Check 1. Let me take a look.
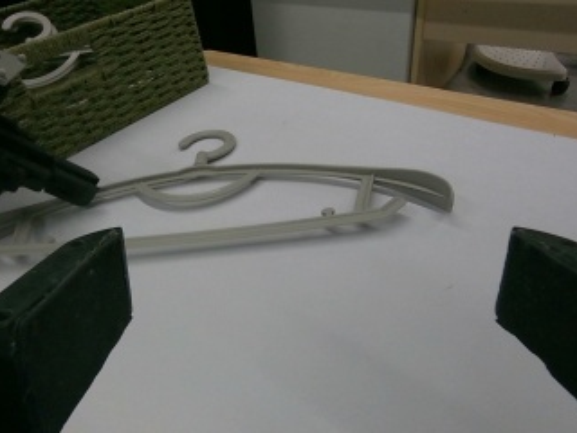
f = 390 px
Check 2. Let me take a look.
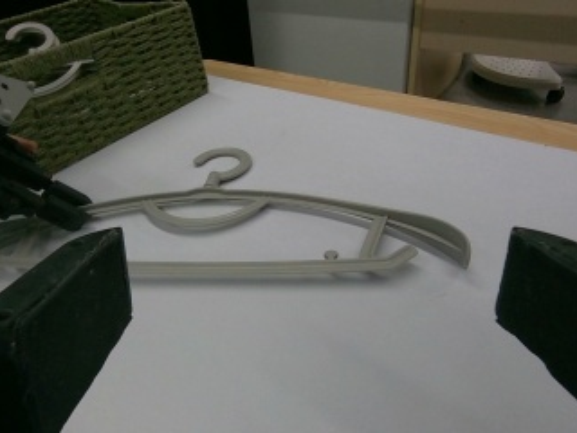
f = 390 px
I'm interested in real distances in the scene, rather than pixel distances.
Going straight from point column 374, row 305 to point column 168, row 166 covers 27.0cm.
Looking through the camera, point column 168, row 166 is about 42.0cm away.
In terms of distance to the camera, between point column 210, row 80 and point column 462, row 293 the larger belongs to point column 210, row 80.
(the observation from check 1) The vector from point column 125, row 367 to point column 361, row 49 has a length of 153.0cm.
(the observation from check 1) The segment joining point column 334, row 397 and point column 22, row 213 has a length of 32.6cm.
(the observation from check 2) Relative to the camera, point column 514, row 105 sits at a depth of 163.9cm.
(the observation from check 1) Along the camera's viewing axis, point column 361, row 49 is 152.0cm out.
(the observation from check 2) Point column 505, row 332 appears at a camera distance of 23.7cm.
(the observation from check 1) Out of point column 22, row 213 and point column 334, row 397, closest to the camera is point column 334, row 397.
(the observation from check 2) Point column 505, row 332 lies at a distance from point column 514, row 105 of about 170.1cm.
